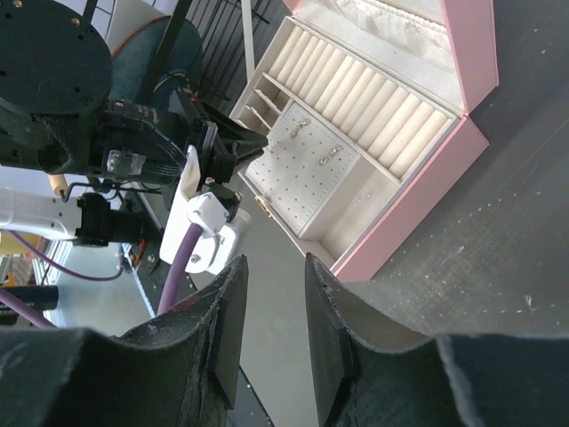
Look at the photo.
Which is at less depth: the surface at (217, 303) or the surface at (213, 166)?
The surface at (217, 303).
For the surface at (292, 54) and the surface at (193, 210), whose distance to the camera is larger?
The surface at (292, 54).
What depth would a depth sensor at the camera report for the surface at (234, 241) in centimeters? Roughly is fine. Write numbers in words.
Twenty centimetres.
